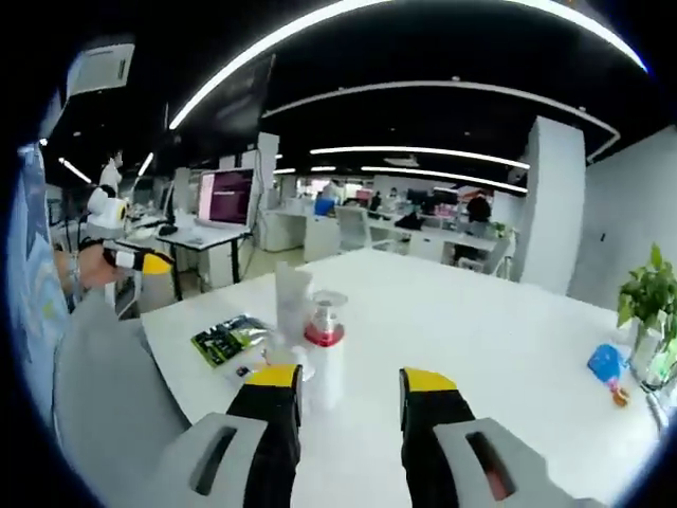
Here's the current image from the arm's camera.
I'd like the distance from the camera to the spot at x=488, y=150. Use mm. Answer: 3541 mm.
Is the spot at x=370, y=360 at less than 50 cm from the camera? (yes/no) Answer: Yes.
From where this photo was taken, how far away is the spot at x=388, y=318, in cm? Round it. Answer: 54 cm.
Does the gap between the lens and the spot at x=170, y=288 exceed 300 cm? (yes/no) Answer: No.
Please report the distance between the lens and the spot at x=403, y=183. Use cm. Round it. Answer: 459 cm.
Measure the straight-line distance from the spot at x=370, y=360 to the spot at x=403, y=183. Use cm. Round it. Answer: 477 cm.
